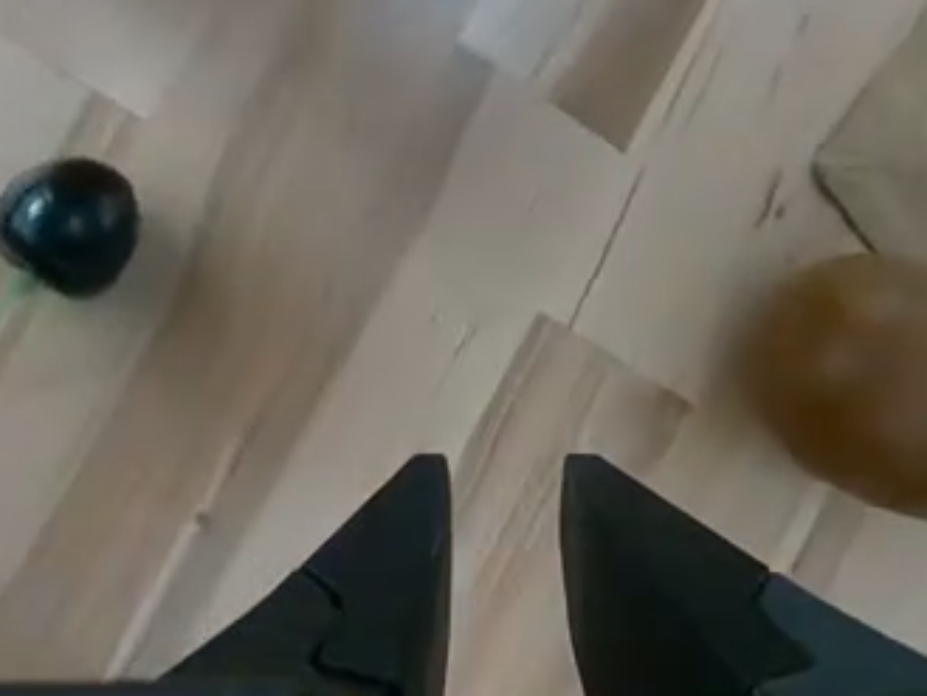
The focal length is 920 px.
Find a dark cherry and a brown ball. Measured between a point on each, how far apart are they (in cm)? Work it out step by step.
Dark cherry: at (66, 229), depth ≈ 15.6 cm
Brown ball: at (914, 381), depth ≈ 18.2 cm
Offset across the image ≈ 16.1 cm
Depth offset = 18.2 − 15.6 = 2.6 cm
Total distance = √(offset across the image² + depth offset²) = √(16.1² + 2.6²) = 16.3 cm
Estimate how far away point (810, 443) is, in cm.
19.1
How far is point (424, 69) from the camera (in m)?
0.189
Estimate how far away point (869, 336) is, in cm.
18.4
